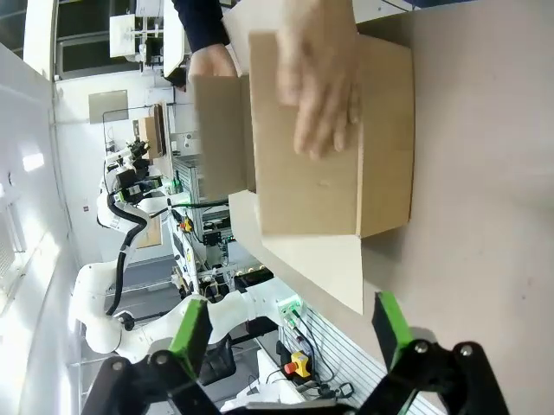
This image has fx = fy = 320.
[INFO] depth of the spot at pixel <369, 288>: 23 inches.
[INFO] estimated 3D distance, the spot at pixel <369, 288> to the spot at pixel <349, 365>: 18 inches.
[INFO] the spot at pixel <386, 263> depth (from camera): 21 inches.
[INFO] the spot at pixel <468, 213> camera range: 14 inches.
[INFO] the spot at pixel <522, 142> camera distance: 10 inches.
[INFO] further back: the spot at pixel <490, 182> or the spot at pixel <441, 323>: The spot at pixel <441, 323>.
[INFO] the spot at pixel <349, 365> depth estimate: 35 inches.
